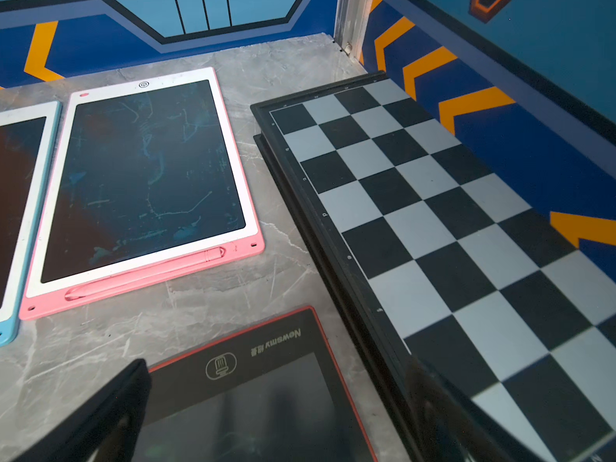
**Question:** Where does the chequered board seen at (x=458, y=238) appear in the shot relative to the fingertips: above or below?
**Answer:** Above.

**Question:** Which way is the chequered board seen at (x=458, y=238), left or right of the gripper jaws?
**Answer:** Right.

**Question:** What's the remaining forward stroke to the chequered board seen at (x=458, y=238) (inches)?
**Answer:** About 3.9 in.

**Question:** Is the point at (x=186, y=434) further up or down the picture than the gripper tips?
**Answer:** Down.

